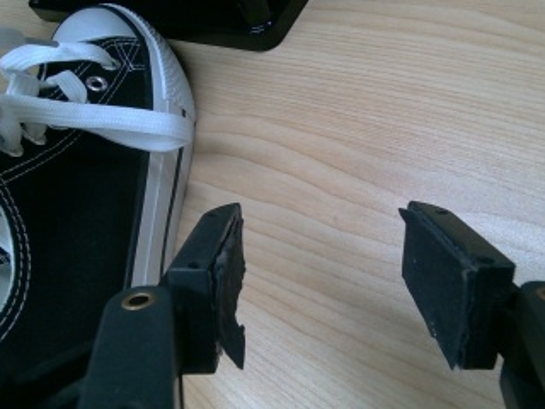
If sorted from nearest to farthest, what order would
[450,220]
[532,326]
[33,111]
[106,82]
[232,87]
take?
[532,326]
[450,220]
[33,111]
[106,82]
[232,87]

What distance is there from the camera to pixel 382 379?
12.8cm

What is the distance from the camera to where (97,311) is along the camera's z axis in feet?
0.441

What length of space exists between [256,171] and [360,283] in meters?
0.077

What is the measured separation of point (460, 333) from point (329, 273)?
0.267 ft

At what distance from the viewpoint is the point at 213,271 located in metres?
0.073

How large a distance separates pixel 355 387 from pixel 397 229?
0.204 ft

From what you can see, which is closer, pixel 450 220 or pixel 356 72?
pixel 450 220

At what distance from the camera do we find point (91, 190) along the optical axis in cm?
15.5

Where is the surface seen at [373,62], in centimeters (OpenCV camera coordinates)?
(5.4, -7.5, 19.2)

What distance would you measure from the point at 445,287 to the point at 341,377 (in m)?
0.074

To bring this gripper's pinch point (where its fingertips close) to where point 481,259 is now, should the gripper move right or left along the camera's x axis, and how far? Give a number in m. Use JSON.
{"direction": "right", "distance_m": 0.024}

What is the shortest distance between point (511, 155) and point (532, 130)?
1.5cm

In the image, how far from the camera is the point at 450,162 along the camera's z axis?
153 mm

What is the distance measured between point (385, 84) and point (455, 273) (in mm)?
136

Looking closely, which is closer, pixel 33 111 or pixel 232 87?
pixel 33 111

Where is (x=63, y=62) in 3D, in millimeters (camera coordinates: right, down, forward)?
(-103, -71, 189)

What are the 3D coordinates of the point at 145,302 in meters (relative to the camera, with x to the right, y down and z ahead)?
(-0.023, 0.018, 0.069)

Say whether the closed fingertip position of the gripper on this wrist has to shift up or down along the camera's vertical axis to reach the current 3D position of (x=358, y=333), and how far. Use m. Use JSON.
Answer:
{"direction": "down", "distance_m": 0.042}

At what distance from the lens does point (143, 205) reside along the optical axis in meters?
0.165

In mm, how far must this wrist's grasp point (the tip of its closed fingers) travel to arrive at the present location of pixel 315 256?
48

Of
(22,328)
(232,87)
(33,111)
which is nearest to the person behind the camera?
(22,328)

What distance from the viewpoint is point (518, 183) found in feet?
0.457

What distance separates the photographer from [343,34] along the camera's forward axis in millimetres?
209

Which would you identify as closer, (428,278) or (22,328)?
(428,278)

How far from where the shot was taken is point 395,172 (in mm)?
160

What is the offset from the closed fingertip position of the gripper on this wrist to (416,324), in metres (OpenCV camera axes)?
(0.037, 0.037, 0.020)
